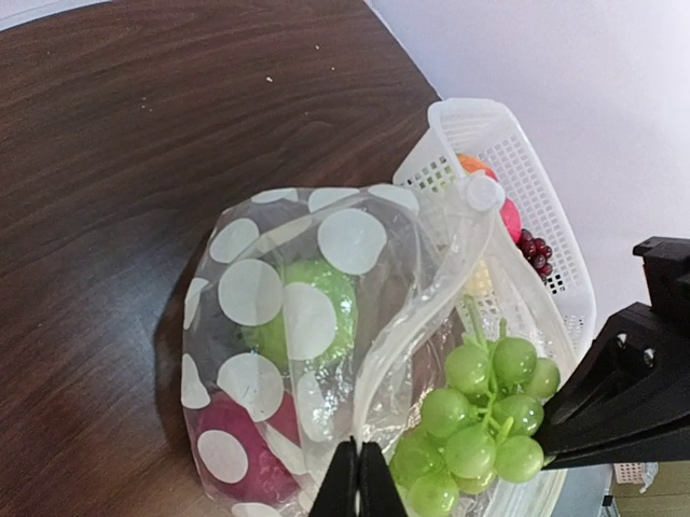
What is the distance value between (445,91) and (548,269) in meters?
0.362

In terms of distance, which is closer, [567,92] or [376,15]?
[567,92]

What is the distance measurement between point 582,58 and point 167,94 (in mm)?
578

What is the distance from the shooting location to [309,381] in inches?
5.09

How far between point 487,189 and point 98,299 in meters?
0.233

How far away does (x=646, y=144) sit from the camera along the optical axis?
0.431 meters

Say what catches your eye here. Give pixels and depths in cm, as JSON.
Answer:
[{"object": "zip-top bag", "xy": [264, 296], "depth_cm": 15.1}]

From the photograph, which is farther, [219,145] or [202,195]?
[219,145]

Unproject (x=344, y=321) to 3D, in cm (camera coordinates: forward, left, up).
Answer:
(13.6, 0.4, -2.0)

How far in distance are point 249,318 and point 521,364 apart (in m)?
0.114

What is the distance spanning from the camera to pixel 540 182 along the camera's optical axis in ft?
1.556

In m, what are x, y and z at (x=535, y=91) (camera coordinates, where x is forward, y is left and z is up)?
(0.501, -0.300, 0.296)

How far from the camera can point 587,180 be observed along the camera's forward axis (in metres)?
0.522

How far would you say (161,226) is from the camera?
0.233 metres

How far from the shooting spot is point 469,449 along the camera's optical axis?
0.359 feet

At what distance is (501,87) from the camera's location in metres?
0.528

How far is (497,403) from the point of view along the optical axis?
123mm

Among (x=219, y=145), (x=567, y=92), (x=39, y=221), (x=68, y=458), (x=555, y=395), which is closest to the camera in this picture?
(x=555, y=395)
